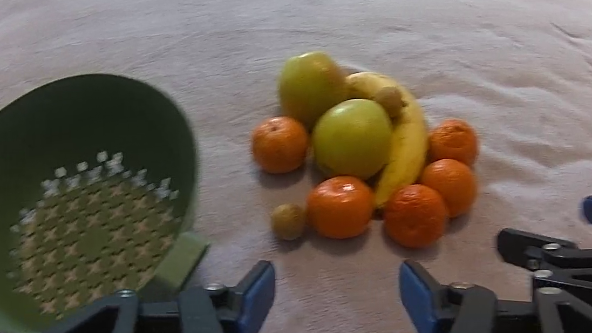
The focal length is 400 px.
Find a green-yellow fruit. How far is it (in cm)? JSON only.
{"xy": [312, 84], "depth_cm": 32.6}
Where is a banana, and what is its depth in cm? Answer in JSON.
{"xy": [408, 150], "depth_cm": 32.3}
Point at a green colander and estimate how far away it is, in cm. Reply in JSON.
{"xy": [69, 198], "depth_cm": 27.8}
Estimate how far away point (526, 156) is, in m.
0.368
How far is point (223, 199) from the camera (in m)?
0.302
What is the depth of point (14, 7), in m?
0.451
